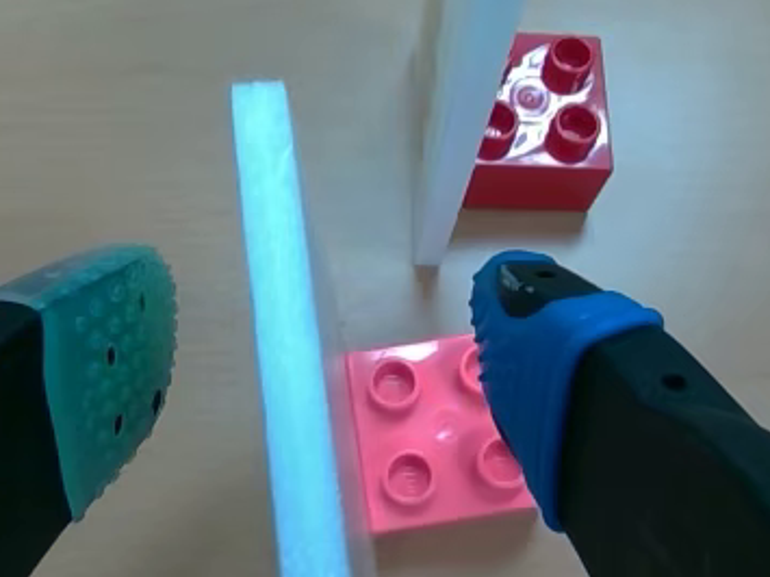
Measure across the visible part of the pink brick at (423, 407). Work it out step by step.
Real span ≈ 3.3 cm
Edges: (412, 343), (444, 523)
Span in the image = √((444 - 412)² + (523 - 343)²) = 183 px
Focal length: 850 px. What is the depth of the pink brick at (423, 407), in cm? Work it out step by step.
Distance = focal length × real span / span in the image = 850 × 3.3 / 183 = 15.3 cm
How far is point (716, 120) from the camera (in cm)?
19.4
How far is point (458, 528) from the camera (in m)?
0.161
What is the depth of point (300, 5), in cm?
20.5
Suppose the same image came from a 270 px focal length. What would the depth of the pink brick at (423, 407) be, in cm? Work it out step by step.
Distance = focal length × real span / span in the image = 270 × 3.3 / 183 = 4.9 cm
